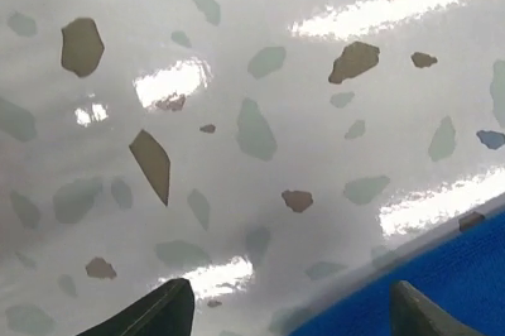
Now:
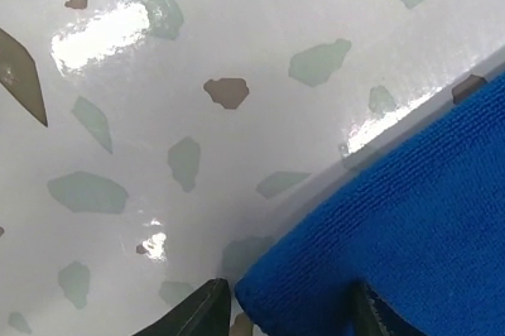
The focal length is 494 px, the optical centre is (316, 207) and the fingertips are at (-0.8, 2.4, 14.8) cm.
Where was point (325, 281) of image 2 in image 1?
out of view
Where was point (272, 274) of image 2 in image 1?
out of view
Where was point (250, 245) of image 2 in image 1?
[294, 314]
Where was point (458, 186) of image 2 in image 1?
[456, 293]
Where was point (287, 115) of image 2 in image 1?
[337, 222]
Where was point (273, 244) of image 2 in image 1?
[313, 316]
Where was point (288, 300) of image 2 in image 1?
out of view
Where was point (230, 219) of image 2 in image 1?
[282, 291]
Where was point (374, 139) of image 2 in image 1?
[398, 248]
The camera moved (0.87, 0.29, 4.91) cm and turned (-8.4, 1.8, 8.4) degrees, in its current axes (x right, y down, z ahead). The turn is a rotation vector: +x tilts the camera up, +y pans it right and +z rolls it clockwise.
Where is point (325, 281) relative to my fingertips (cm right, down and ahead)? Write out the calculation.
Match in image 1: out of view, so can't triangulate
Depth by eye ≈ 14.5 cm
Right of the camera = (x - centre x) · depth / focal length = (325 - 316) · 14.5 / 494 = 0.3 cm
Down from the camera = (y - centre y) · depth / focal length = (281 - 207) · 14.5 / 494 = 2.2 cm
Offset = (right, down, depth) - fingertips = (0.3, 2.2, 14.5) - (-0.8, 2.4, 14.8) = (1.1, -0.2, -0.3) cm
Between the fingers? yes
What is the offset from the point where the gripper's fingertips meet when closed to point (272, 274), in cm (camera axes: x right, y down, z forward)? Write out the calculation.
Match in image 1: out of view, so can't triangulate
Depth by eye ≈ 14.1 cm
Right of the camera = (x - centre x) · depth / focal length = (272 - 316) · 14.1 / 494 = -1.3 cm
Down from the camera = (y - centre y) · depth / focal length = (274 - 207) · 14.1 / 494 = 1.9 cm
Offset = (right, down, depth) - fingertips = (-1.3, 1.9, 14.1) - (-0.8, 2.4, 14.8) = (-0.5, -0.5, -0.7) cm
Between the fingers? yes
